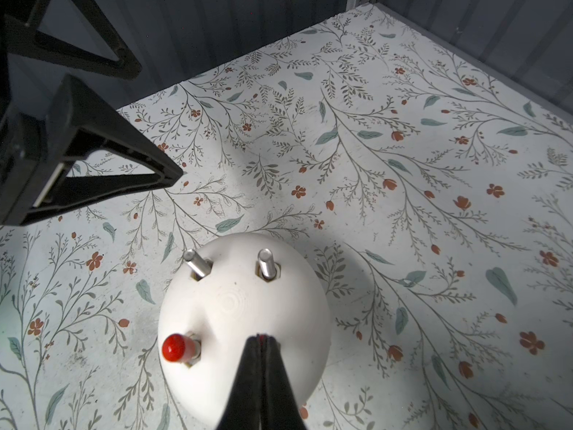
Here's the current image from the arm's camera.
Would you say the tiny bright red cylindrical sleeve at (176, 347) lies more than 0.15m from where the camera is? No
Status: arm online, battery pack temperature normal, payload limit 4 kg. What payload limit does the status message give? The payload limit is 4 kg.
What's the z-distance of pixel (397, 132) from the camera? ~0.336m
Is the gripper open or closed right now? open
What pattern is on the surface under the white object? flowers, leaves and thin branches
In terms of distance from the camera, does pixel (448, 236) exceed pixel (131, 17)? No
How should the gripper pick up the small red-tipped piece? Close the fingers gently around its sides and lift it slowly so the white base doesn't tip.
